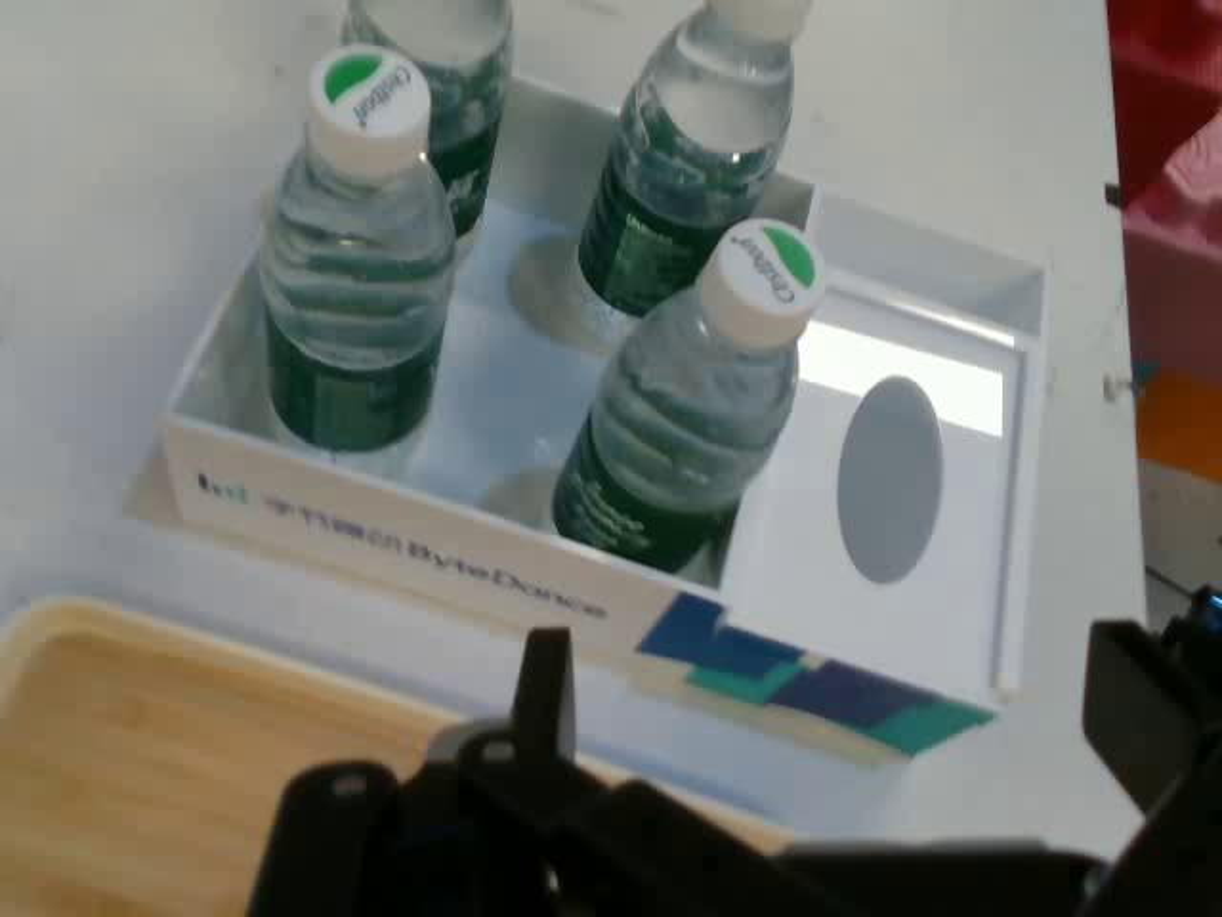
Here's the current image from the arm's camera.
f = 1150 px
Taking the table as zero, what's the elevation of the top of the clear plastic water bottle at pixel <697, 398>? Its top is 7.5 in up.
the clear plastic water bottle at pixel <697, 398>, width Something like 2.1 in.
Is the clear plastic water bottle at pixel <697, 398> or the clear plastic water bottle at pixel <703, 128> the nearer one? The closer one is the clear plastic water bottle at pixel <697, 398>.
